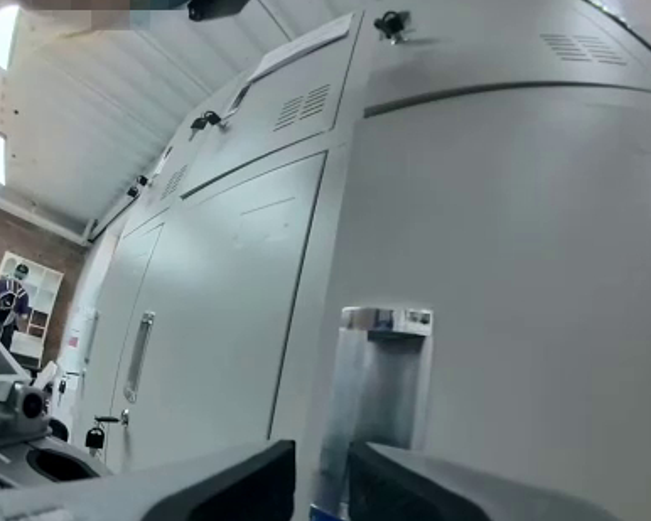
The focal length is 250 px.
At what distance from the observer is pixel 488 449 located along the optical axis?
0.07 meters

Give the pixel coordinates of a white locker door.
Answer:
[577,306]

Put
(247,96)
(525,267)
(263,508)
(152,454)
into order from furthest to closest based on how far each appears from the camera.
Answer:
(247,96) → (152,454) → (525,267) → (263,508)

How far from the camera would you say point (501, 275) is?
106 millimetres

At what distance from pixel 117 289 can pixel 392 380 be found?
50.1 cm

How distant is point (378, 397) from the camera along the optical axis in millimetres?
102

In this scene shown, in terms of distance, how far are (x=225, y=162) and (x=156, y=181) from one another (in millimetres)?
343

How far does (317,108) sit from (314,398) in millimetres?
280

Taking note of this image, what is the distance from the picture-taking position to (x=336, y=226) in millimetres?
172

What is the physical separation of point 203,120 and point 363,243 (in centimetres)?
37.2

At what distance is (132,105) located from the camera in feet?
5.84

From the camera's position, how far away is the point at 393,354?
108 millimetres

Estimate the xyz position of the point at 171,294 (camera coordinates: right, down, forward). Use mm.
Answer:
(-171, 32, 256)

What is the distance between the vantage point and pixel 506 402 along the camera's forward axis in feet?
0.26

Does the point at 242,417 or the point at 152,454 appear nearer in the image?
the point at 242,417

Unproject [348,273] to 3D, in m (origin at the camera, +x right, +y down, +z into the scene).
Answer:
(0.013, 0.008, 0.149)

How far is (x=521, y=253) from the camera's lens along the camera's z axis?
4.17 inches

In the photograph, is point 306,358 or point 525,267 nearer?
point 525,267
